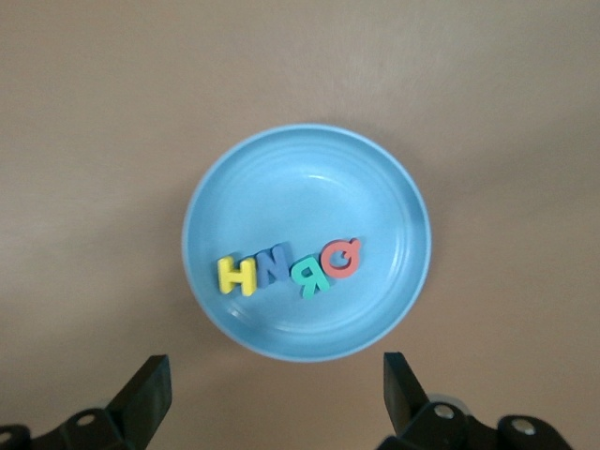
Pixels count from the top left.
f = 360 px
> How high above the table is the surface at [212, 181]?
Approximately 0.022 m.
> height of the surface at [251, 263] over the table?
Approximately 0.017 m.
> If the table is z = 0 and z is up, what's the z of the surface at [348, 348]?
Approximately 0.021 m.
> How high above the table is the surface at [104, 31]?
Approximately 0.000 m.
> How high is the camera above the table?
Approximately 0.304 m.
